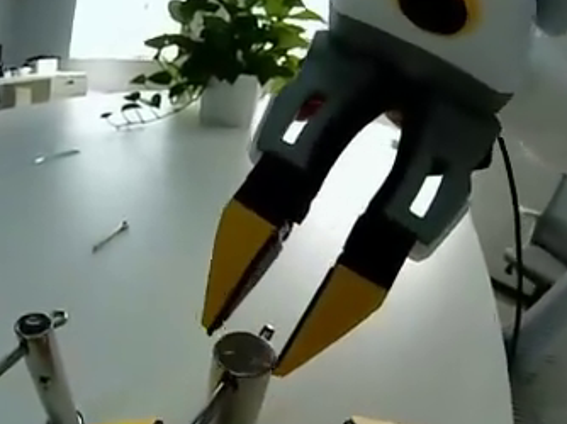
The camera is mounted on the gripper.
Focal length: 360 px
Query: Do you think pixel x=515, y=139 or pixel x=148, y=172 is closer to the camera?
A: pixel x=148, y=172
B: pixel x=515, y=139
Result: A: pixel x=148, y=172
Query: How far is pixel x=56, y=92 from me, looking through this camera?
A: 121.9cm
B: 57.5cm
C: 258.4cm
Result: C: 258.4cm
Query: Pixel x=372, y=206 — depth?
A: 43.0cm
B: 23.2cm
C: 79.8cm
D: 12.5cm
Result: D: 12.5cm
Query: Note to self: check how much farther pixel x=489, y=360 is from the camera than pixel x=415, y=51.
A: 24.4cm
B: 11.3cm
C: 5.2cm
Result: B: 11.3cm
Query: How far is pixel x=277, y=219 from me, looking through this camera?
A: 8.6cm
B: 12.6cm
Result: B: 12.6cm
